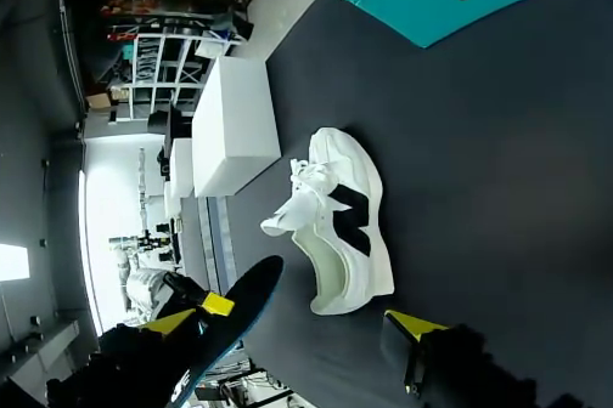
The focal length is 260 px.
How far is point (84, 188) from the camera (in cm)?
364.1
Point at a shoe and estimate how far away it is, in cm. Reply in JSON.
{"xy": [331, 209], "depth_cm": 34.0}
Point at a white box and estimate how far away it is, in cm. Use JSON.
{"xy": [234, 124], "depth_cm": 53.8}
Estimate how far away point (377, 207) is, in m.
0.359
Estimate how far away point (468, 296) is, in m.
0.251
